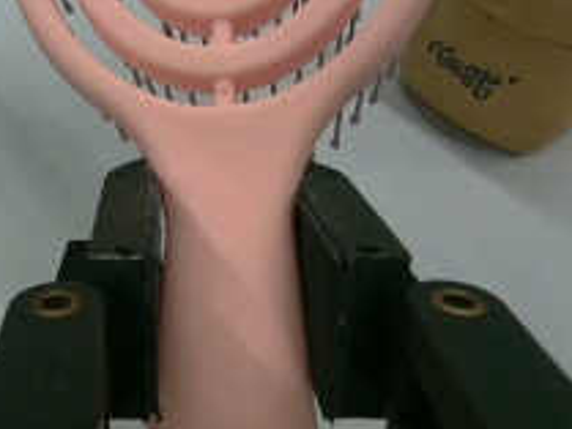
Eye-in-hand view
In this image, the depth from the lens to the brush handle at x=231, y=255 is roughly 76 mm.
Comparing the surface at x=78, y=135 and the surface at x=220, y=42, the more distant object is the surface at x=78, y=135.
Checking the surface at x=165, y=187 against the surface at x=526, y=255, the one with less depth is the surface at x=165, y=187.
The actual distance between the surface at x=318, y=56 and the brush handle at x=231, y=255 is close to 33 mm.
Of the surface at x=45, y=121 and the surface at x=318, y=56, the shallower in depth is the surface at x=318, y=56.
